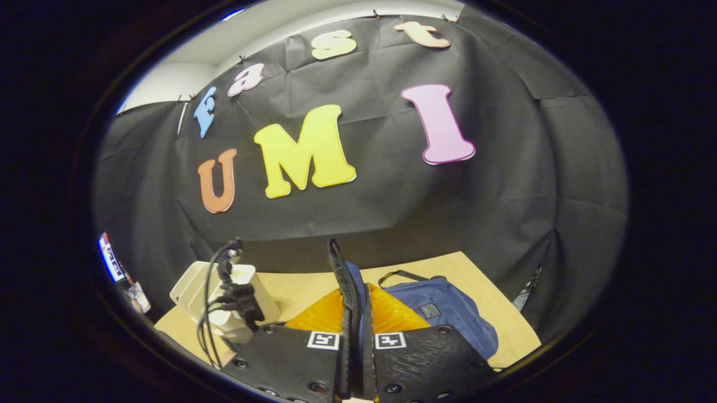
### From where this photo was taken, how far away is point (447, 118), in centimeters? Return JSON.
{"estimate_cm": 41.6}

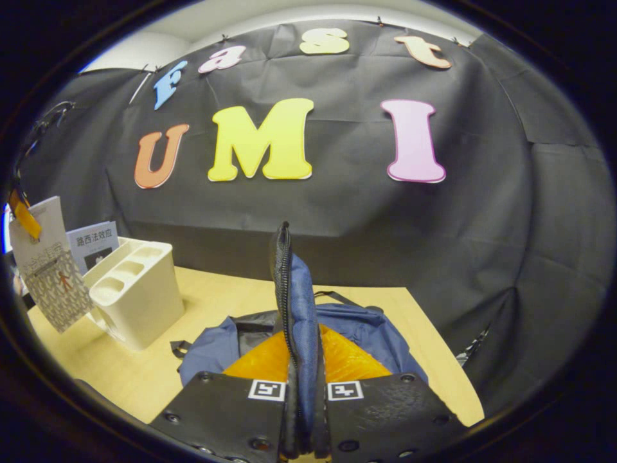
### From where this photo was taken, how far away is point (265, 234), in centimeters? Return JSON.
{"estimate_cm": 62.3}

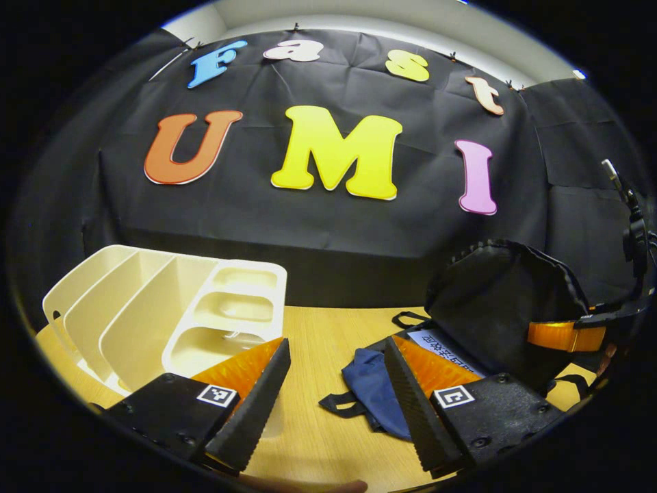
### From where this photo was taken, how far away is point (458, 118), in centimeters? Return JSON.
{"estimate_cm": 53.5}

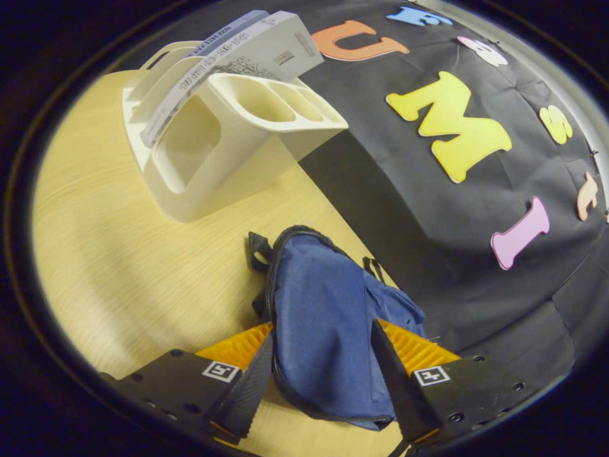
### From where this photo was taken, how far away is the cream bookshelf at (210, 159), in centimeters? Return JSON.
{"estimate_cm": 14.9}

